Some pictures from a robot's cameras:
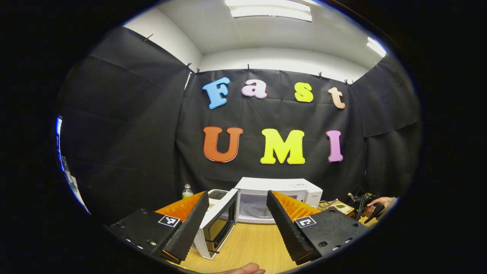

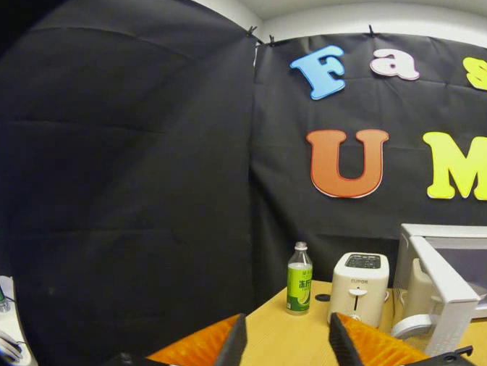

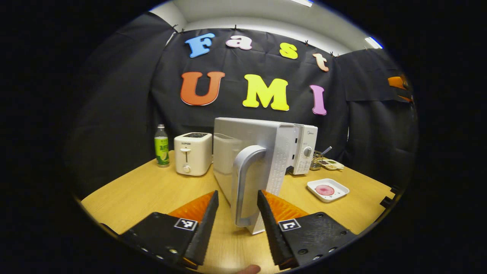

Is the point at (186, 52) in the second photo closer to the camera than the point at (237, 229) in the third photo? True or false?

False.

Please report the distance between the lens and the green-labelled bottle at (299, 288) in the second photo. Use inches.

18.2 in.

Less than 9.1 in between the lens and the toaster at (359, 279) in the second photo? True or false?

False.

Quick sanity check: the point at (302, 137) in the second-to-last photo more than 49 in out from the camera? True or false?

False.

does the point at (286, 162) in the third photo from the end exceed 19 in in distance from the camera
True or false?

True.

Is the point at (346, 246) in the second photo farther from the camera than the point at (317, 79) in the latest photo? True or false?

False.

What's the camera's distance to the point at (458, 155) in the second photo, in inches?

23.0 in.

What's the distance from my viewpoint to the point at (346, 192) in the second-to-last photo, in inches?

30.5 in.

